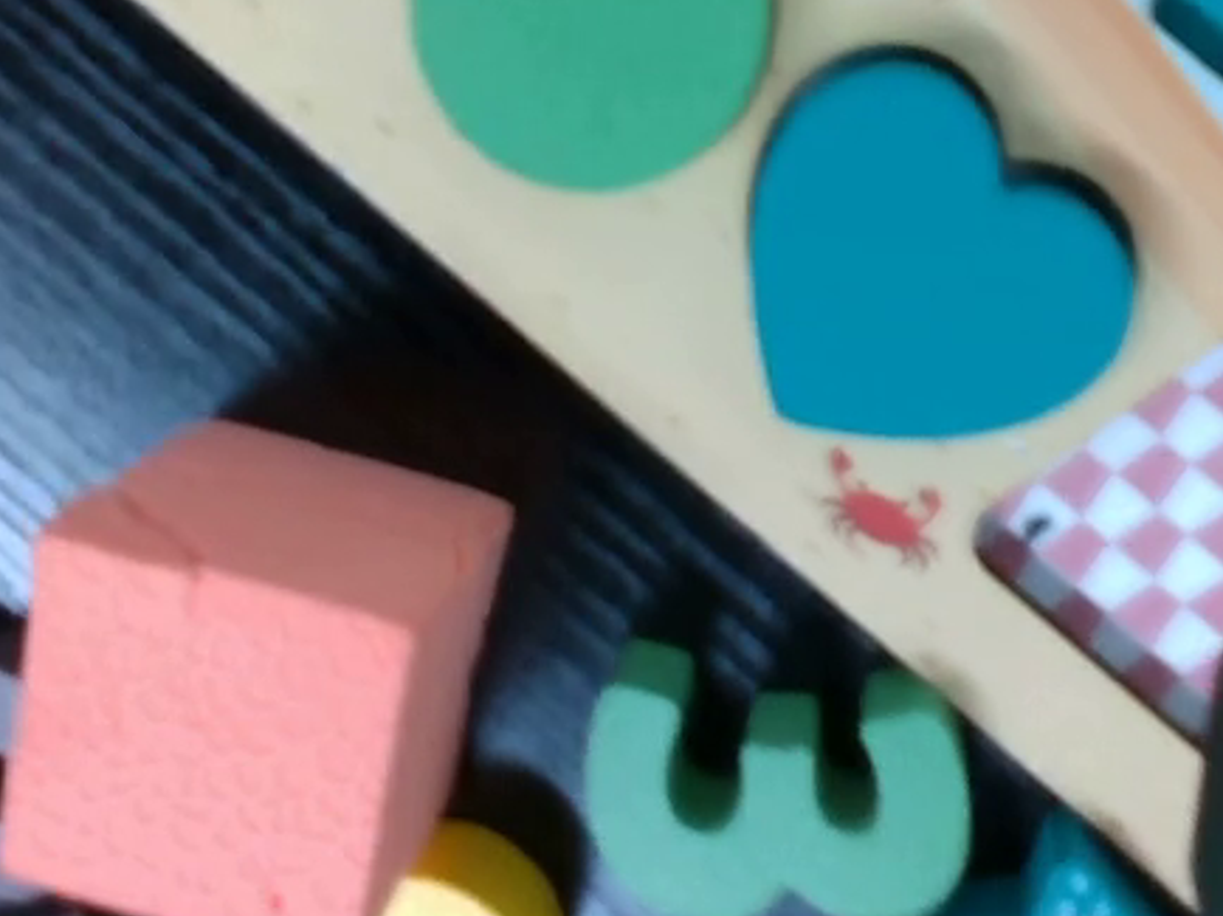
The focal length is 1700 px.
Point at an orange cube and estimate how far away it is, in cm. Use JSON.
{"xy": [240, 683], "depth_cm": 14.4}
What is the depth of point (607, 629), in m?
0.17
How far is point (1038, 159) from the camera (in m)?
0.14
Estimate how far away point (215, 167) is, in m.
0.16
